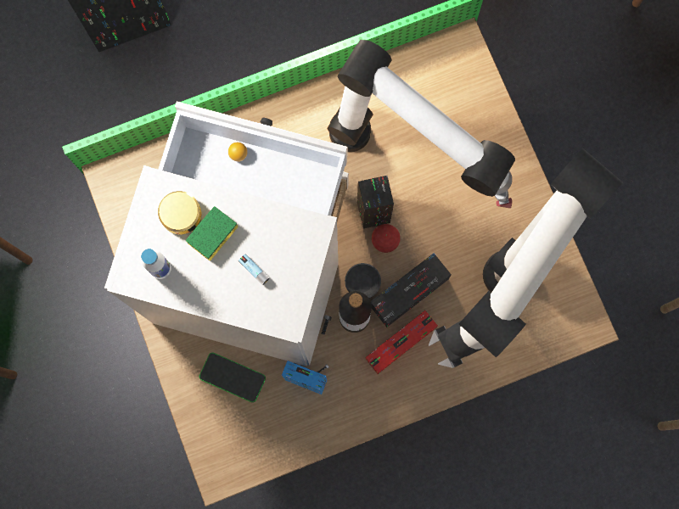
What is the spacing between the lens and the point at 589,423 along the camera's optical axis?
11.459 feet

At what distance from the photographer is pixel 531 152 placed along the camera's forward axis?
2.79 meters

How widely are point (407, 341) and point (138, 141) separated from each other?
854 millimetres

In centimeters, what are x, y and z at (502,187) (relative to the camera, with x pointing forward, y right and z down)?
(236.9, 35.6, -14.5)

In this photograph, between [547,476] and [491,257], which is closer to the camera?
[491,257]

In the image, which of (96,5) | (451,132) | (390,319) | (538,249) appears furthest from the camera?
(96,5)

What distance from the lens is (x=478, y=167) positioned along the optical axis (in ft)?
7.44

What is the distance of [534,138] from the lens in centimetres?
367.2

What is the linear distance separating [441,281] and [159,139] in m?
0.81

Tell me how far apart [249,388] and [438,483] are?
1.03m

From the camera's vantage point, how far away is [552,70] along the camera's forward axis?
371.8cm

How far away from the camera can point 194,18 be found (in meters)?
3.76

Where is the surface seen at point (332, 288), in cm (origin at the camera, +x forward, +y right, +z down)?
(272.8, -1.8, 8.6)

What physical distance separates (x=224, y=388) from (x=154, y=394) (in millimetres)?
909

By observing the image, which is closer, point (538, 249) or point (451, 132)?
point (538, 249)

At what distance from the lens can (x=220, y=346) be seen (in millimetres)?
2702

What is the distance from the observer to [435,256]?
8.755 feet

